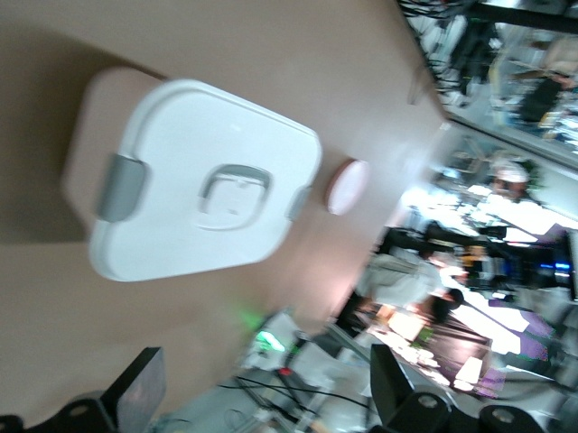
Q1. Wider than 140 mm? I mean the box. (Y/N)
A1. Y.

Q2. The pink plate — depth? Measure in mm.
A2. 1052 mm.

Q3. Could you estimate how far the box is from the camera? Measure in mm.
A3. 393 mm.

